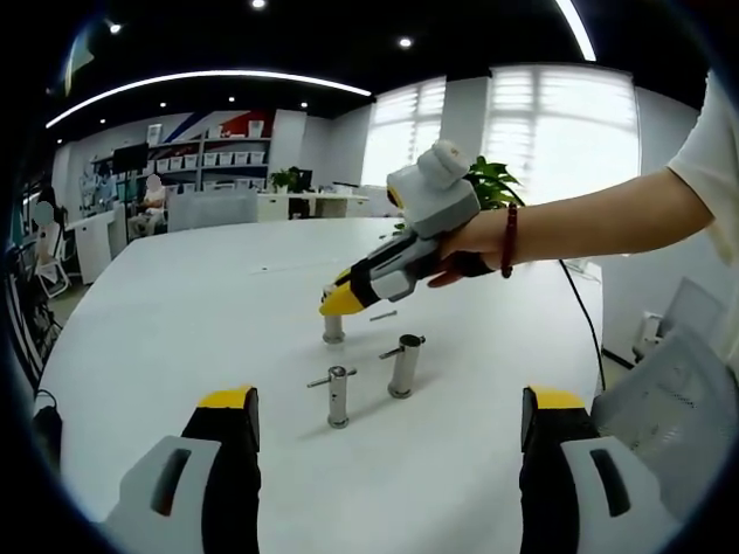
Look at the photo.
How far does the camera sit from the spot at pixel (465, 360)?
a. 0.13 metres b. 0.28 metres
b
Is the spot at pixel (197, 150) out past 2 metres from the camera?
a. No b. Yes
b
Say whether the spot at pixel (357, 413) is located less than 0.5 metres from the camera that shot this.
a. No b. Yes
b
